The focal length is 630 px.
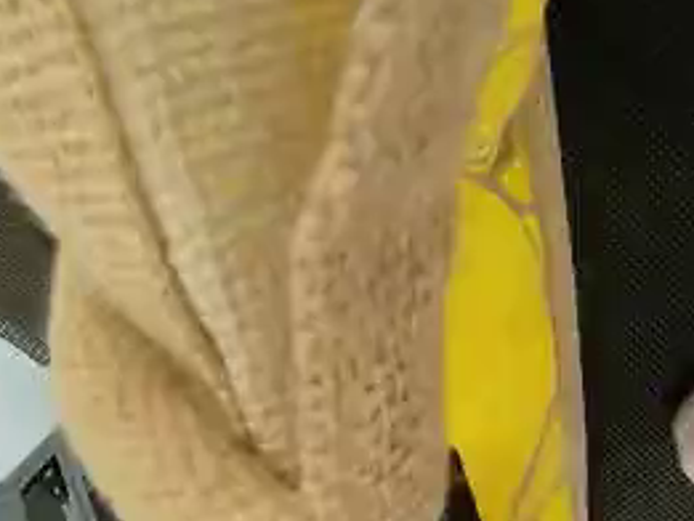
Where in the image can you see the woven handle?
(376,269)

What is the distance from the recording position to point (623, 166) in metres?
0.348

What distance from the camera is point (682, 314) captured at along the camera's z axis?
0.367m

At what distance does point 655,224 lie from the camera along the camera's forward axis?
0.354m

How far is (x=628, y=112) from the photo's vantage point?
1.117 ft

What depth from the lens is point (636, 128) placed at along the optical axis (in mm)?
342

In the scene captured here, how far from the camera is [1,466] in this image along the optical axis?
4.024 ft
